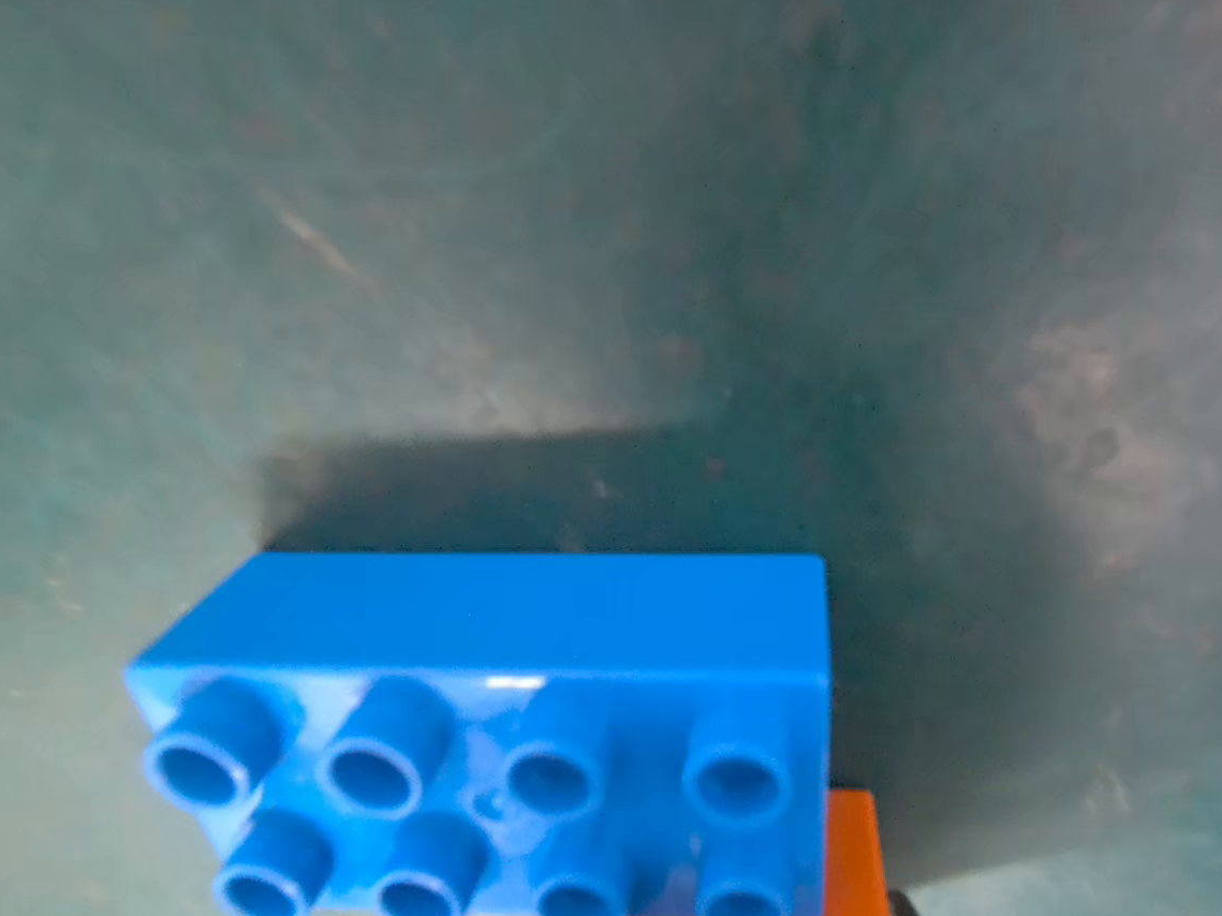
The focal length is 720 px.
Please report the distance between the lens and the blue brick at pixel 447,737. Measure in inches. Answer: 2.6 in.
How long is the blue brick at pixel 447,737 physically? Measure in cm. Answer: 6.1 cm.
